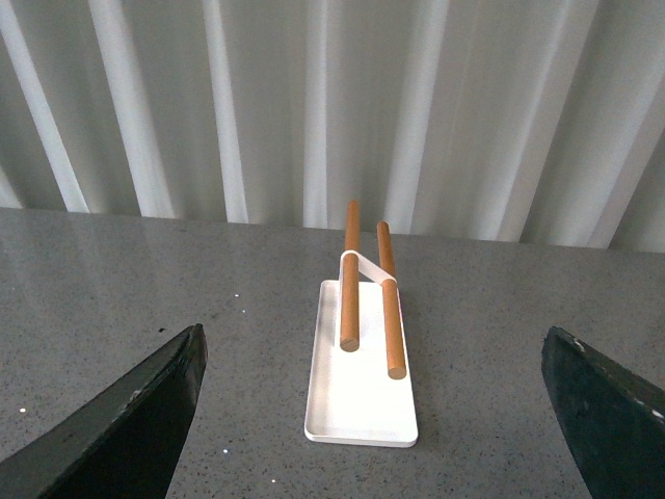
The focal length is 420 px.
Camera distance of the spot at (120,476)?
about 6.7 cm
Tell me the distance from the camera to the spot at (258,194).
about 71.8 cm
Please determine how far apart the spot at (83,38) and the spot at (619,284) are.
about 89.3 cm
